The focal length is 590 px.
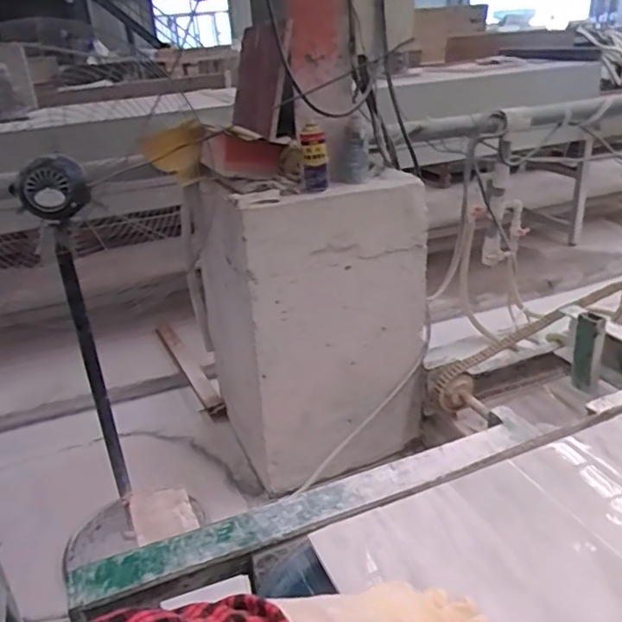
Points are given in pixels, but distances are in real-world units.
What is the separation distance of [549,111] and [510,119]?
0.520 feet

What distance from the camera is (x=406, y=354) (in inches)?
69.16

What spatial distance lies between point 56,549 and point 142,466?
1.282 feet

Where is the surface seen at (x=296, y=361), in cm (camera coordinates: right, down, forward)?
(-4.0, 14.0, 164.0)

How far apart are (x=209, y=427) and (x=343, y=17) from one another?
1392 mm

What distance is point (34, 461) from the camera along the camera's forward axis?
205.5cm

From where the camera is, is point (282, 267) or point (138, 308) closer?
point (282, 267)

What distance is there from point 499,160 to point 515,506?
1739 millimetres

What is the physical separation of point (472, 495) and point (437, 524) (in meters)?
0.07

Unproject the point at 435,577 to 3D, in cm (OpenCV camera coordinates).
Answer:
(13.5, 28.9, 64.1)

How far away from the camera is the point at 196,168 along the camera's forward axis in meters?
1.70

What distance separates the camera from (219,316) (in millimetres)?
1906

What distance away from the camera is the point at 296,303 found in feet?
5.14

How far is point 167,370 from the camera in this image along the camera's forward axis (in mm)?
2507

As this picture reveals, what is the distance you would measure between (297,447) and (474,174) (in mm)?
1263

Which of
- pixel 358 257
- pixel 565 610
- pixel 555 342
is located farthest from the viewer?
pixel 555 342

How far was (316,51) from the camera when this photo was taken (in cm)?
148.5

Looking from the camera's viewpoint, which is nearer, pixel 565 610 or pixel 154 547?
pixel 565 610

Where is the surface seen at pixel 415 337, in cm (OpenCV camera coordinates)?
(30.9, 7.8, 175.5)

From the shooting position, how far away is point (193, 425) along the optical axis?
2.16m

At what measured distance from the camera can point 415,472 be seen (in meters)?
0.86

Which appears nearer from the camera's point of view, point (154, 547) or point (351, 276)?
point (154, 547)

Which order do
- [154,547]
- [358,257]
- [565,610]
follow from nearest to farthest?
[565,610] < [154,547] < [358,257]
